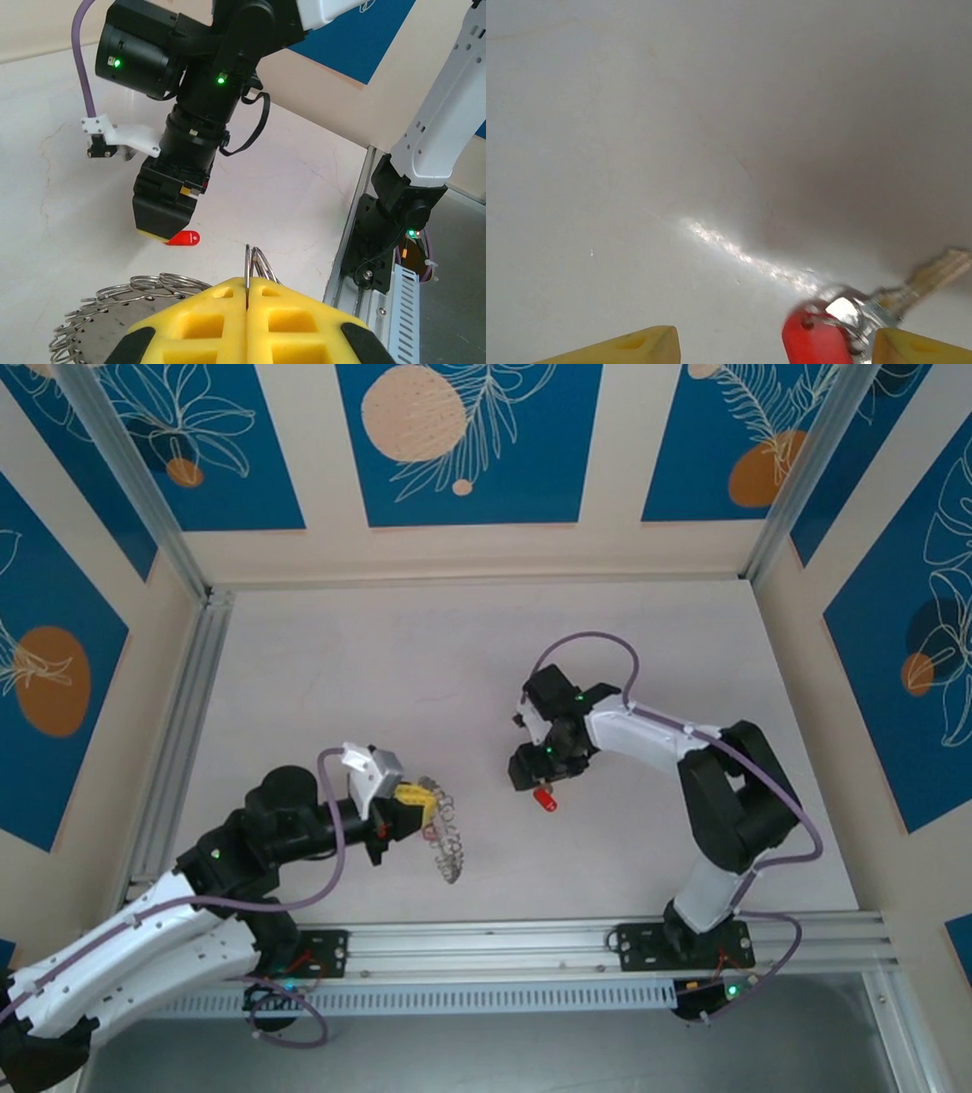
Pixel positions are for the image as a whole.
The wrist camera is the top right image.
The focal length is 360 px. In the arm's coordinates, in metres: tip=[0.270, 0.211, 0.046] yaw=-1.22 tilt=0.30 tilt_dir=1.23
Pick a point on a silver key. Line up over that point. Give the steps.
Silver key: at (921, 283)
Going straight down, the gripper lands at: (796, 291)
Gap right in the picture: about 0.039 m
Gap up in the picture: about 0.008 m
Picture right, in the arm's axes = (cos(yaw), sin(yaw)) = (cos(-1.22), sin(-1.22)) = (0.344, -0.939)
Picture up, in the arm's axes = (-sin(yaw), cos(yaw)) = (0.939, 0.344)
Move = gap right * picture right + gap up * picture up = 0.039 * (0.344, -0.939) + 0.008 * (0.939, 0.344) = (0.021, -0.034) m
Goal = tip + move = (0.270, 0.211) + (0.021, -0.034) = (0.291, 0.177) m
Distance to move = sqrt(0.021^2 + (-0.034)^2) = 0.040 m
Lined up before the move (within 0.02 m)? 0.040 >= 0.02, so no
